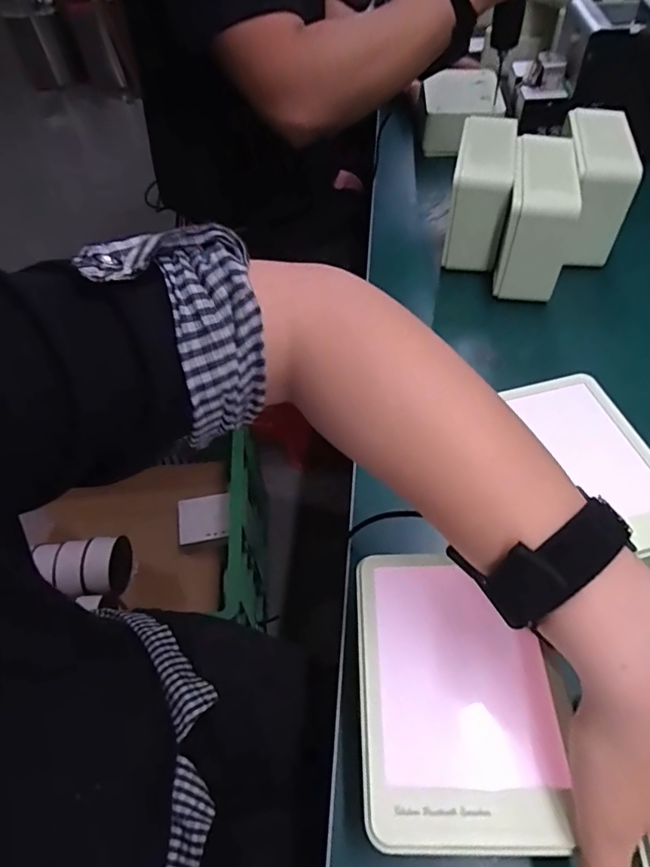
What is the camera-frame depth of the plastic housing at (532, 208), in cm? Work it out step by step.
Edge pixels: (556, 136), (526, 301)
Real span across the line of sight ≈ 16.6 cm
Span in the image = √((556 - 526)² + (301 - 136)²) = 168 px
Focal length ≈ 520 px
Distance from the camera = focal length × real span / span in the image = 520 × 16.6 / 168 = 51.4 cm
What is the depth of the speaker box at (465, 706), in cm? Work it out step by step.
Edge pixels: (443, 554), (443, 856)
Real span across the line of sight ≈ 16.5 cm
Span in the image = 856 - 554 = 302 px
Distance from the camera = focal length × real span / span in the image = 520 × 16.5 / 302 = 28.4 cm
